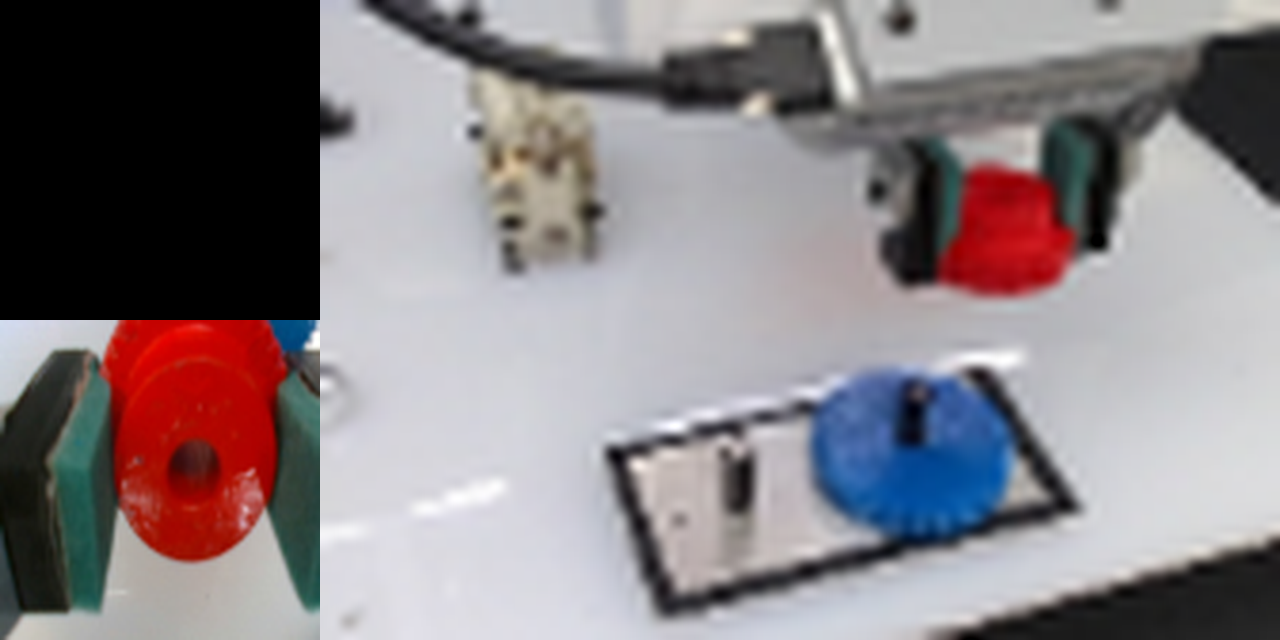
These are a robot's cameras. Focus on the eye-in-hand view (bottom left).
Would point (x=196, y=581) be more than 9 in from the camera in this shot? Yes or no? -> Yes
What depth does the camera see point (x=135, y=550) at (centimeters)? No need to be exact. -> 28 cm
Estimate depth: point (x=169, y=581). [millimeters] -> 290 mm
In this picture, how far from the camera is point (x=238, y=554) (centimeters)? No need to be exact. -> 29 cm
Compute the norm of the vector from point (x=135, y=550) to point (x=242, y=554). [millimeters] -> 110 mm
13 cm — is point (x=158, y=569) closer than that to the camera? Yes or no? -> No
